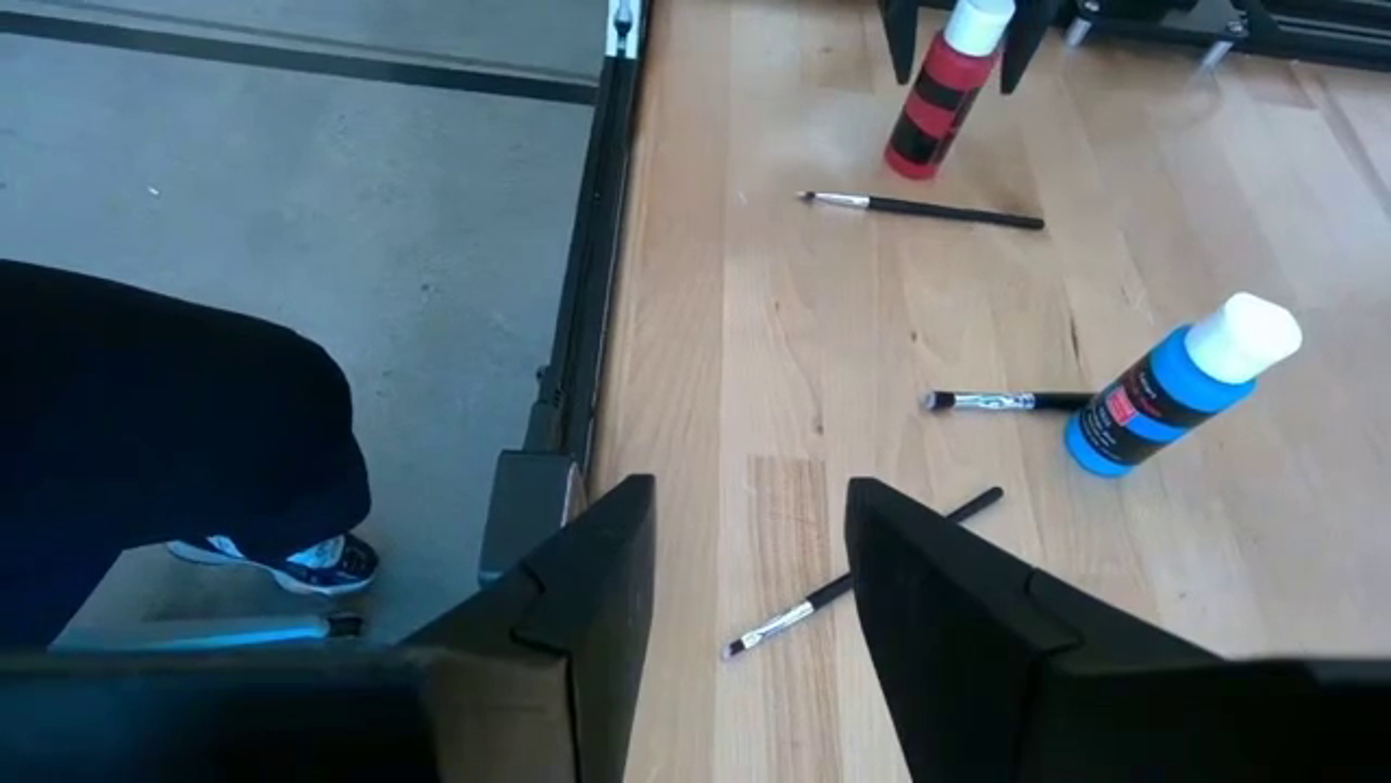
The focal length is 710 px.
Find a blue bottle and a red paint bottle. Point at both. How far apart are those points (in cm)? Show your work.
Blue bottle: pixel (1189, 379), depth ≈ 26.5 cm
Red paint bottle: pixel (959, 61), depth ≈ 35.0 cm
Gap in the image plane ≈ 16.8 cm
Depth gap = 35.0 − 26.5 = 8.5 cm
Distance = √(gap in the image plane² + depth gap²) = √(16.8² + 8.5²) = 18.8 cm
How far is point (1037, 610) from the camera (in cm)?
6.6
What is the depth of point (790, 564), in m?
0.285
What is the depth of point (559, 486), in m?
0.231
